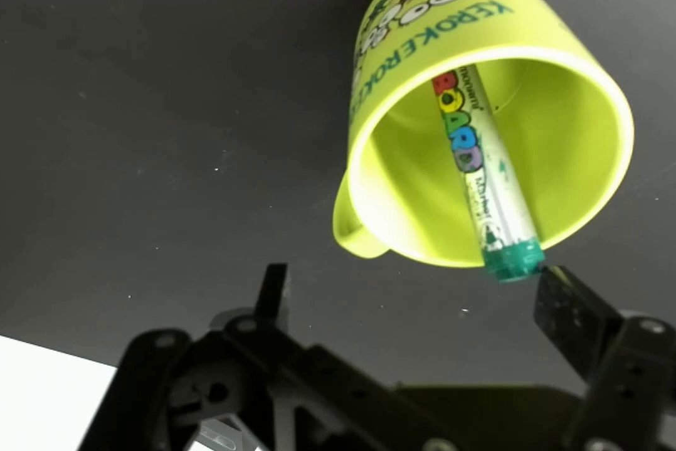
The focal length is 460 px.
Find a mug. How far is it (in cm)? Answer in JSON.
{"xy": [532, 44], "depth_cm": 11.7}
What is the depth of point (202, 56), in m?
0.225
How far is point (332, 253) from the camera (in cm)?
31.9
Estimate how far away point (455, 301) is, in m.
0.348
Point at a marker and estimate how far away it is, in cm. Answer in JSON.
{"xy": [512, 252], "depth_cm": 15.1}
